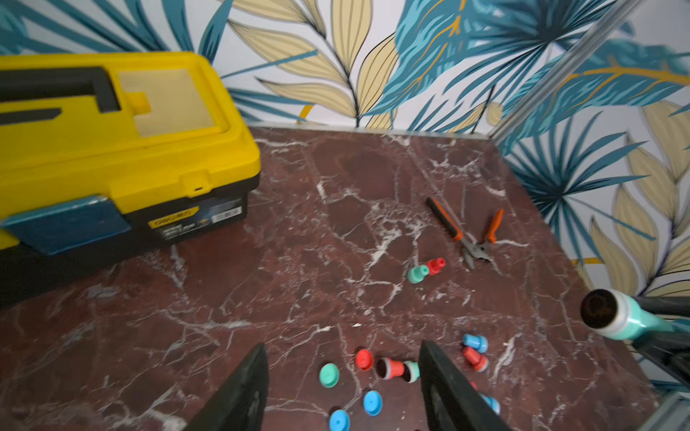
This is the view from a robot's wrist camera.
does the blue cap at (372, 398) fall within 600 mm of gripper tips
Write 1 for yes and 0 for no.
1
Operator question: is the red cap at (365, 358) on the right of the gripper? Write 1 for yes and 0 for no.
1
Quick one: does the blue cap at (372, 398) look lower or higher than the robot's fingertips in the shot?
In the shot, the blue cap at (372, 398) appears lower than the robot's fingertips.
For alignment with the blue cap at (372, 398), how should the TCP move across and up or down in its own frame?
Go 0.040 m to the right and 0.289 m down.
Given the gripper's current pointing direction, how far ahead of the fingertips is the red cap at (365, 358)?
The red cap at (365, 358): 0.173 m.
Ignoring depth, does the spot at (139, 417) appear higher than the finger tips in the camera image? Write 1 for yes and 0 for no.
0.
